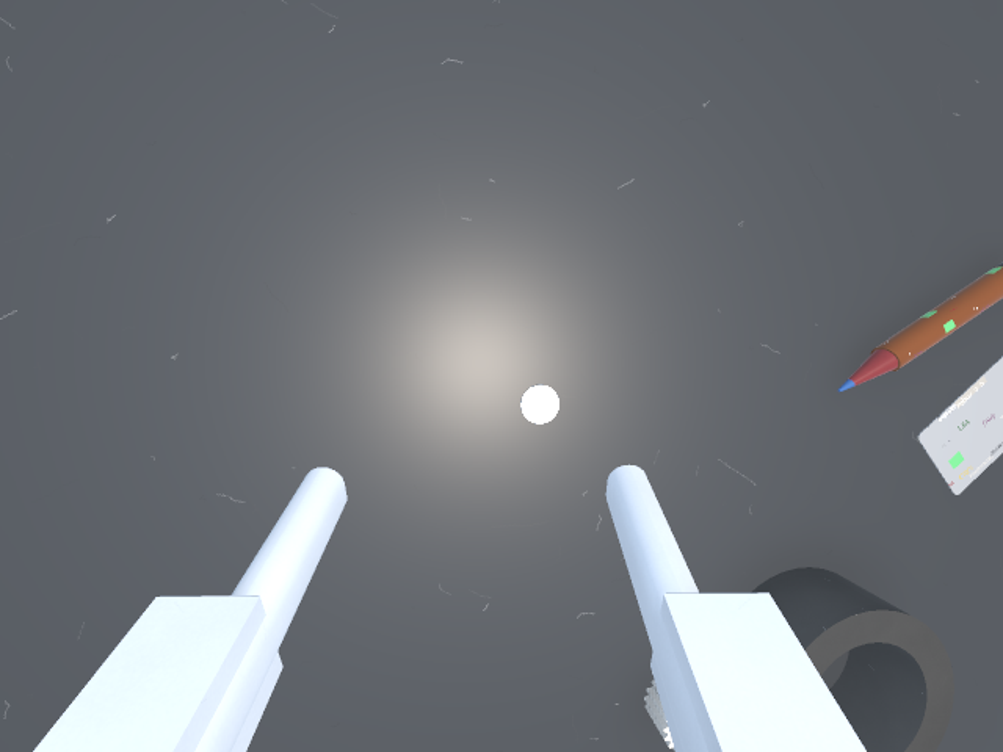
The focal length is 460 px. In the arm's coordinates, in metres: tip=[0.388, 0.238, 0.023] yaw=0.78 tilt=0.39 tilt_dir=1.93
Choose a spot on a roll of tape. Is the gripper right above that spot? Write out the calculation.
Roll of tape: pixel (873, 676)
Spot straight below the gripper: (456, 428)
Offset right in the image ~ 0.255 m
Offset up in the image ~ -0.163 m
Image right, in the arm's axes = (cos(yaw), sin(yaw)) = (cos(0.78), sin(0.78)) = (0.711, 0.703)
Image up, in the arm's axes = (-sin(yaw), cos(yaw)) = (-0.703, 0.711)
Move = offset right * image right + offset up * image up = 0.255 * (0.711, 0.703) + (-0.163) * (-0.703, 0.711) = (0.296, 0.063) m
New position = tip + move = (0.388, 0.238) + (0.296, 0.063) = (0.684, 0.301) m
Distance to move = sqrt(0.296**2 + 0.063**2) = 0.303 m
Lined up (within 0.02 m)? 0.303 >= 0.02, so no
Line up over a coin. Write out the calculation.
Coin: pixel (539, 404)
Spot straight below the gripper: (456, 428)
Offset right in the image ~ 0.047 m
Offset up in the image ~ 0.012 m
Image right, in the arm's axes = (cos(yaw), sin(yaw)) = (cos(0.78), sin(0.78)) = (0.711, 0.703)
Image up, in the arm's axes = (-sin(yaw), cos(yaw)) = (-0.703, 0.711)
Move = offset right * image right + offset up * image up = 0.047 * (0.711, 0.703) + 0.012 * (-0.703, 0.711) = (0.025, 0.042) m
New position = tip + move = (0.388, 0.238) + (0.025, 0.042) = (0.413, 0.280) m
Distance to move = sqrt(0.025**2 + 0.042**2) = 0.049 m
Lined up already (within 0.02 m)? 0.049 >= 0.02, so no
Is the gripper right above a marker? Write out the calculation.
Marker: pixel (931, 328)
Spot straight below the gripper: (456, 428)
Offset right in the image ~ 0.285 m
Offset up in the image ~ 0.052 m
Image right, in the arm's axes = (cos(yaw), sin(yaw)) = (cos(0.78), sin(0.78)) = (0.711, 0.703)
Image up, in the arm's axes = (-sin(yaw), cos(yaw)) = (-0.703, 0.711)
Move = offset right * image right + offset up * image up = 0.285 * (0.711, 0.703) + 0.052 * (-0.703, 0.711) = (0.166, 0.237) m
New position = tip + move = (0.388, 0.238) + (0.166, 0.237) = (0.554, 0.475) m
Distance to move = sqrt(0.166**2 + 0.237**2) = 0.289 m
Lined up (within 0.02 m)? 0.289 >= 0.02, so no
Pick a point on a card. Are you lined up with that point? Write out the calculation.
Card: pixel (967, 431)
Spot straight below the gripper: (456, 428)
Offset right in the image ~ 0.338 m
Offset up in the image ~ -0.017 m
Image right, in the arm's axes = (cos(yaw), sin(yaw)) = (cos(0.78), sin(0.78)) = (0.711, 0.703)
Image up, in the arm's axes = (-sin(yaw), cos(yaw)) = (-0.703, 0.711)
Move = offset right * image right + offset up * image up = 0.338 * (0.711, 0.703) + (-0.017) * (-0.703, 0.711) = (0.252, 0.226) m
New position = tip + move = (0.388, 0.238) + (0.252, 0.226) = (0.640, 0.464) m
Distance to move = sqrt(0.252**2 + 0.226**2) = 0.338 m
Lined up (within 0.02 m)? 0.338 >= 0.02, so no
